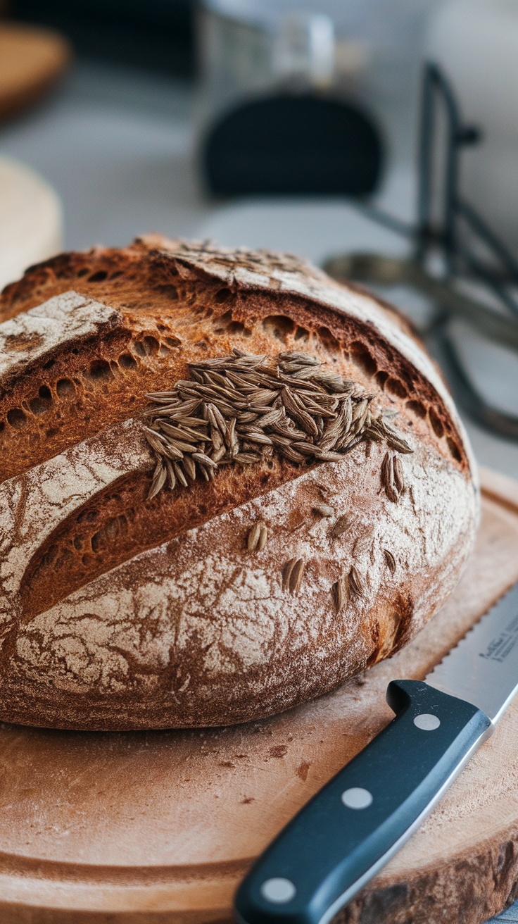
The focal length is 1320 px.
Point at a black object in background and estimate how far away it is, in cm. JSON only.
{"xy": [293, 148], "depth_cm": 103.2}
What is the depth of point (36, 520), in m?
0.573
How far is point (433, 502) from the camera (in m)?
0.598
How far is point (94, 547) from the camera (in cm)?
57.8
